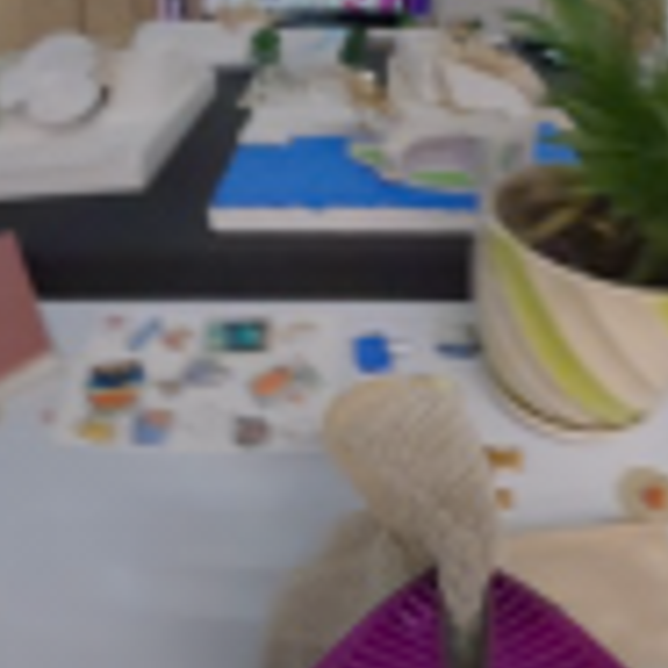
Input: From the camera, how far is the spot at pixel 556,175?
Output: It's about 16.2 in away.
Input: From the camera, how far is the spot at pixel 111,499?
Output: It's about 15.5 in away.
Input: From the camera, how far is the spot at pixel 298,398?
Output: It's about 18.2 in away.
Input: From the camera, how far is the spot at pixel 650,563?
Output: It's about 11.9 in away.
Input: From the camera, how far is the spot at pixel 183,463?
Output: It's about 16.4 in away.
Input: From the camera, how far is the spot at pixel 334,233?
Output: It's about 26.7 in away.
